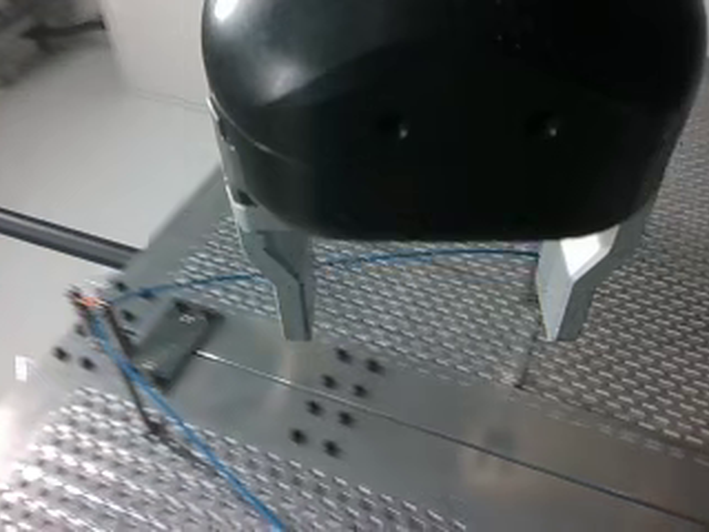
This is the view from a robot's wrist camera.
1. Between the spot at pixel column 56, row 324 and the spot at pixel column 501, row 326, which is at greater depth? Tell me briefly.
The farther one is the spot at pixel column 56, row 324.
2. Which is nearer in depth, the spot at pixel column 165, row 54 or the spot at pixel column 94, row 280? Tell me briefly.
Should be the spot at pixel column 94, row 280.
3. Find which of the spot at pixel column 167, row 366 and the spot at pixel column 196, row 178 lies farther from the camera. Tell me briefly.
Looks like the spot at pixel column 196, row 178.
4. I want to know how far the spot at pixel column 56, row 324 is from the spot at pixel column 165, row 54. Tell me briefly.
Around 0.88 m, point to point.
